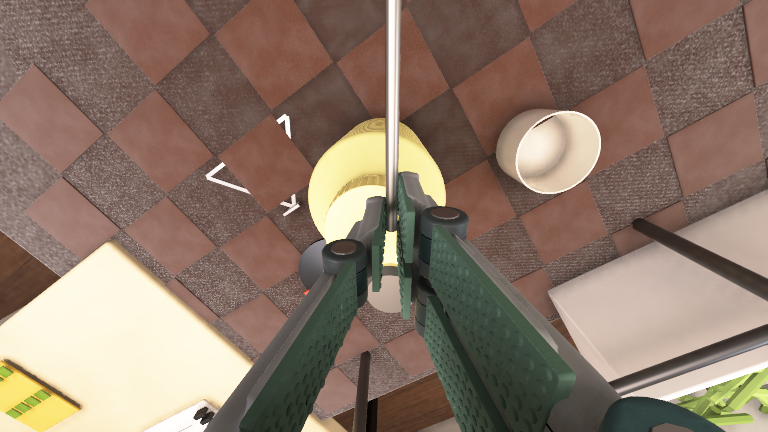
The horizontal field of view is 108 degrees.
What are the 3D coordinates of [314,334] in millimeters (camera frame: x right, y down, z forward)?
(-20, 35, 83)

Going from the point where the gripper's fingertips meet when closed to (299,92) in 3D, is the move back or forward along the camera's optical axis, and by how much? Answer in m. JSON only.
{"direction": "forward", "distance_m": 0.346}

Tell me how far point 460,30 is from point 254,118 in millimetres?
404

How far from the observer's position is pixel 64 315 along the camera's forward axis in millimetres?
712

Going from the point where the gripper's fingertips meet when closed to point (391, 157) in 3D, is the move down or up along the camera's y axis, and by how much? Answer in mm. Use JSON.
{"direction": "up", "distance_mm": 43}

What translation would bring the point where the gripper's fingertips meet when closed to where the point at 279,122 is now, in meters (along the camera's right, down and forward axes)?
(-0.204, -0.186, 0.364)

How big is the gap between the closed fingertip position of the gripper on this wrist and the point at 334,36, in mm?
453

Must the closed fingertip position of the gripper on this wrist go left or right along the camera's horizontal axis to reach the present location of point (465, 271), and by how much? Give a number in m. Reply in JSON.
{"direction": "right", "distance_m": 0.019}

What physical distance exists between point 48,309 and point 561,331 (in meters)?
2.160

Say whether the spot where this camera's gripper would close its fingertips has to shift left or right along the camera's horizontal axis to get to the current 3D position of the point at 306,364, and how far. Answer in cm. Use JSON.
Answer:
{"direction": "left", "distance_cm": 2.6}

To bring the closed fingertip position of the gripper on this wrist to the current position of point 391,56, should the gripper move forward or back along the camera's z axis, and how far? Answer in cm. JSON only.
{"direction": "back", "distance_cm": 2.9}

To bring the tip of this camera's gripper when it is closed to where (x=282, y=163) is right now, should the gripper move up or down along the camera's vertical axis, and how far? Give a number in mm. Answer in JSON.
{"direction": "up", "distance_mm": 113}

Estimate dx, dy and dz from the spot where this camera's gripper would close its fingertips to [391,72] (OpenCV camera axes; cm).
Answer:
(-0.1, -8.3, -2.6)

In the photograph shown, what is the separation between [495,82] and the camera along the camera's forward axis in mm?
507

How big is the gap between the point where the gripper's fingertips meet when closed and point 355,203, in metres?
0.095

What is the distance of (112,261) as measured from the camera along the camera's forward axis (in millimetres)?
647

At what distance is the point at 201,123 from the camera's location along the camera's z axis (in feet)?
1.791

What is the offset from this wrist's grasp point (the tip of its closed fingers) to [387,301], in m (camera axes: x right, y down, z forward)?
(-0.002, 0.057, 0.037)

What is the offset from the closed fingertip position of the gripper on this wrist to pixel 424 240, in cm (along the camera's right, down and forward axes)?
(1.2, 0.3, -5.9)

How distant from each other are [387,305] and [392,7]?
0.186m
